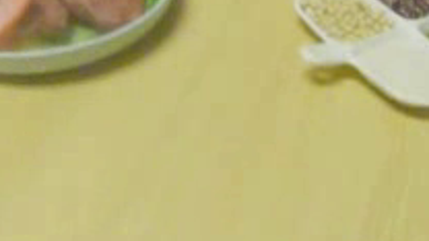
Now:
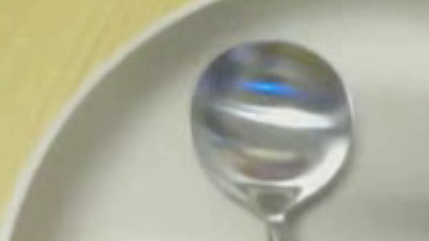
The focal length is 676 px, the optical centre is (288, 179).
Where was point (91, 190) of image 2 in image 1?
out of view
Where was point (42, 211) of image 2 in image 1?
out of view
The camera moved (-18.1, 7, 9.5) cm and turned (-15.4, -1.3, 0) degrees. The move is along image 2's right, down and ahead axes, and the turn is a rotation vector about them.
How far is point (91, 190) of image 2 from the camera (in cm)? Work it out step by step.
Match in image 1: out of view, so can't triangulate
Depth ≈ 17.4 cm
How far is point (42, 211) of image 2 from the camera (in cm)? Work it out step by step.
Match in image 1: out of view, so can't triangulate
Depth ≈ 16.2 cm
